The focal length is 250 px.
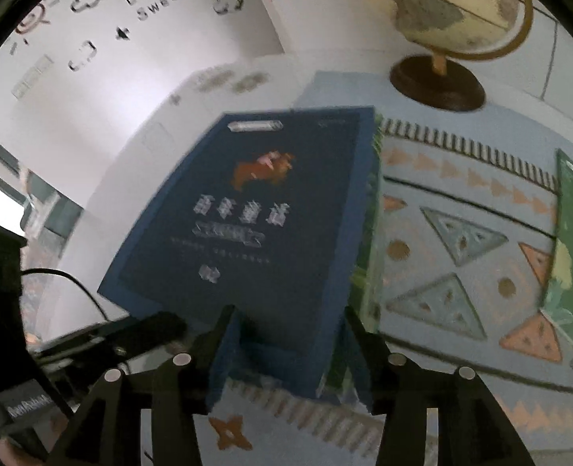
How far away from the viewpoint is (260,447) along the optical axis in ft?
0.430

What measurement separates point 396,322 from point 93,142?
1421mm

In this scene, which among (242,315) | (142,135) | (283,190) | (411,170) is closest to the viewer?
(242,315)

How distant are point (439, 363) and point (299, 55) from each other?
20.02 inches

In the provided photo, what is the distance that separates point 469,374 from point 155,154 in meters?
0.468

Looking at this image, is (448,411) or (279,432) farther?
(279,432)

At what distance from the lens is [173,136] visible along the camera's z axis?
37.5 centimetres

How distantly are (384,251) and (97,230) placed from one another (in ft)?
1.452

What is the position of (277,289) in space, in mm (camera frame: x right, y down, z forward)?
(-5, 30, 130)

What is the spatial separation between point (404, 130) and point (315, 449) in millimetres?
299

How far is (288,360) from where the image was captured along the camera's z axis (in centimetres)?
10.8

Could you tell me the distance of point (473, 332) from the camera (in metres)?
0.124

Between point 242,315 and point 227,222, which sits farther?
point 227,222

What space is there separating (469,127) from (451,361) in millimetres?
238

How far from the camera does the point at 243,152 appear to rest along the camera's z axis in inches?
7.77

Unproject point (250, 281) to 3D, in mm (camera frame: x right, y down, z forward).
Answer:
(-20, 27, 135)

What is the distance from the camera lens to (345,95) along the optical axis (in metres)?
0.274

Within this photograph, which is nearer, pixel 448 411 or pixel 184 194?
pixel 448 411

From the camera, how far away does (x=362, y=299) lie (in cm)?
13.1

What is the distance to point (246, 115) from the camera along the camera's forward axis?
0.763 feet

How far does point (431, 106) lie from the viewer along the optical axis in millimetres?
225

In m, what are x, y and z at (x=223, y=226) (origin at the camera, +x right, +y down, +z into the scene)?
(-0.042, -0.005, 0.159)

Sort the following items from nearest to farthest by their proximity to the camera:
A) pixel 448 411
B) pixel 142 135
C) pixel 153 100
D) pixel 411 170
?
pixel 448 411, pixel 411 170, pixel 142 135, pixel 153 100
